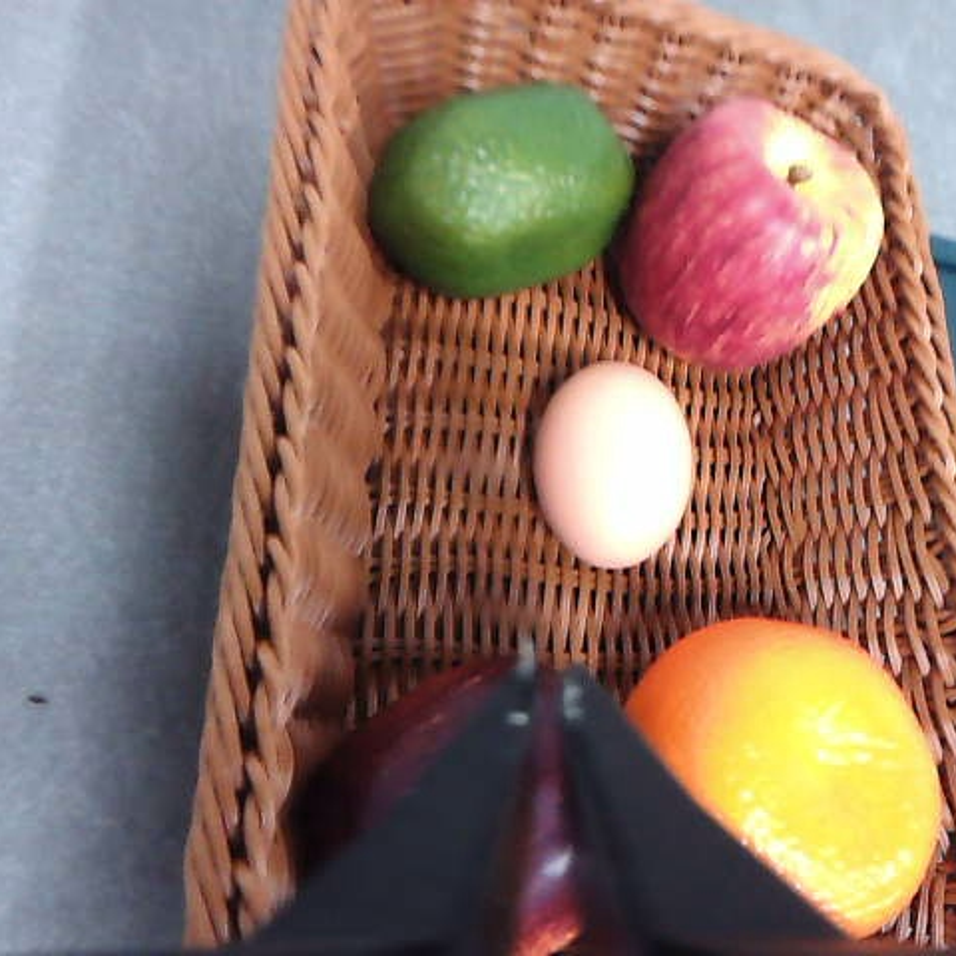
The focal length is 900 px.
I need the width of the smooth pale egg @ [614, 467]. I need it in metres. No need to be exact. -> 0.04 m.
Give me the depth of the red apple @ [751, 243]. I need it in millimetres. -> 244 mm.
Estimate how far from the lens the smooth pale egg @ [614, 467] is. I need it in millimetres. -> 237 mm.
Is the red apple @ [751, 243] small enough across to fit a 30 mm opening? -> No.
